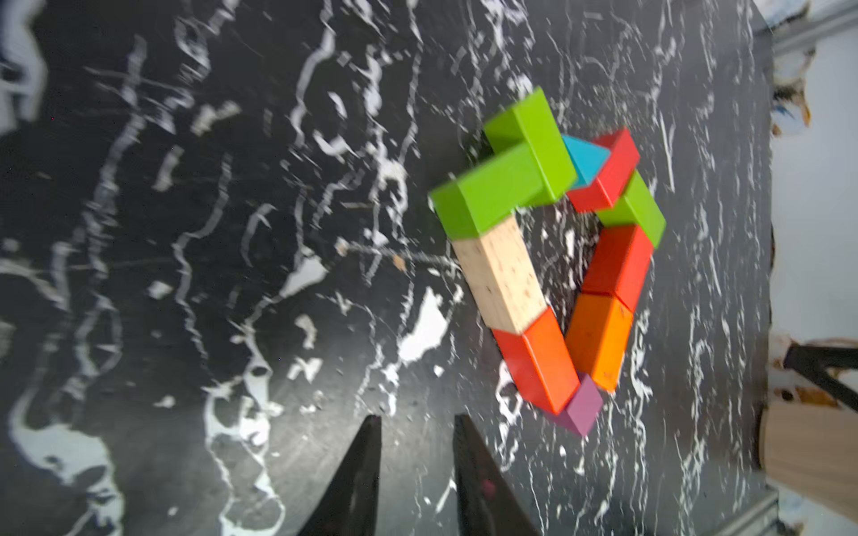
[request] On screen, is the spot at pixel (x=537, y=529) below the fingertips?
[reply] Yes.
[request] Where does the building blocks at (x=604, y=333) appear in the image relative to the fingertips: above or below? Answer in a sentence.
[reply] In the image, the building blocks at (x=604, y=333) is above the fingertips.
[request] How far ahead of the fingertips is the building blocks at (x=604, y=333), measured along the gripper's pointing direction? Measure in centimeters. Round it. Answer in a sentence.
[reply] Depth-wise, along the approach, the building blocks at (x=604, y=333) lies in front of the fingers by 10 centimeters.
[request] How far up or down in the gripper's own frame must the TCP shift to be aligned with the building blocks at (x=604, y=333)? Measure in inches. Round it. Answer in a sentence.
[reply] For the arm to point straight at the building blocks at (x=604, y=333), its up/down shift in the gripper's own frame is 2 inches down.
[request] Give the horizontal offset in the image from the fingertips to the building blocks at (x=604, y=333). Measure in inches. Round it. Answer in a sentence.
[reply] To be in line with the building blocks at (x=604, y=333), the fingertips should slide 5 inches to the right.
